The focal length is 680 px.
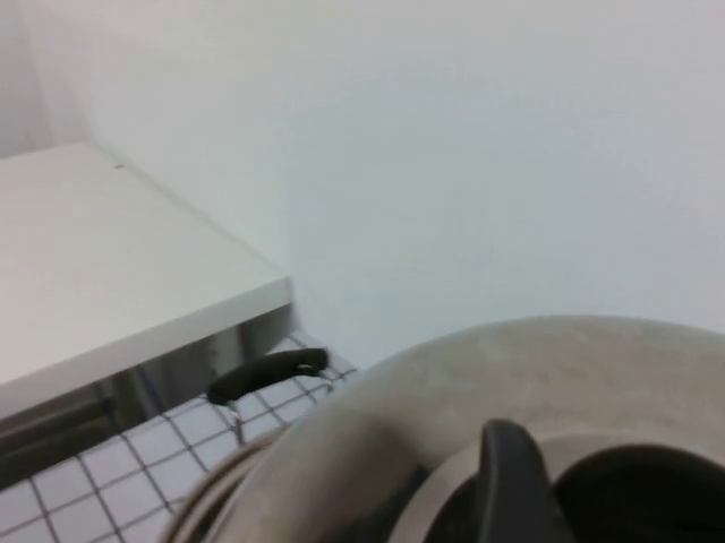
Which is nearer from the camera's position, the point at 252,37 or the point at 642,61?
the point at 642,61

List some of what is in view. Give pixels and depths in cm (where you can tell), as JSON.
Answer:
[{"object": "white shelf", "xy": [113, 260], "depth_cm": 71.9}, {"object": "lid", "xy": [453, 385]}]

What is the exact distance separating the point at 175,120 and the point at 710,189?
566 mm

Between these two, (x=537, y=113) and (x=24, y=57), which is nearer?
(x=537, y=113)

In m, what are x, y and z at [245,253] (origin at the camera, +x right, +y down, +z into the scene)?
(-0.117, -0.028, 0.740)

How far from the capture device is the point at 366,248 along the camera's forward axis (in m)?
0.568

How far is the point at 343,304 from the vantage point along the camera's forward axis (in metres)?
0.625

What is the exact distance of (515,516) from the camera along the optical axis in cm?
8.2

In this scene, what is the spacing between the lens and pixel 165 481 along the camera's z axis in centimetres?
51.7

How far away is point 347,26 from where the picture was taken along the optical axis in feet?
1.590

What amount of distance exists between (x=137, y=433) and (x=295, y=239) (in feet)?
0.733

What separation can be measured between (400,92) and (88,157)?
609mm

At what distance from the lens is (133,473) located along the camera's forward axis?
0.527 meters

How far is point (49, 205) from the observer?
81.5cm

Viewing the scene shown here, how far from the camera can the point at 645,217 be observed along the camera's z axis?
0.368 metres

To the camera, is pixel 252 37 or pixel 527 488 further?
pixel 252 37

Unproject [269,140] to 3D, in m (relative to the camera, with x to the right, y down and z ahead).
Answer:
(-0.076, -0.126, 0.619)

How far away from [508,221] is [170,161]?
1.579ft
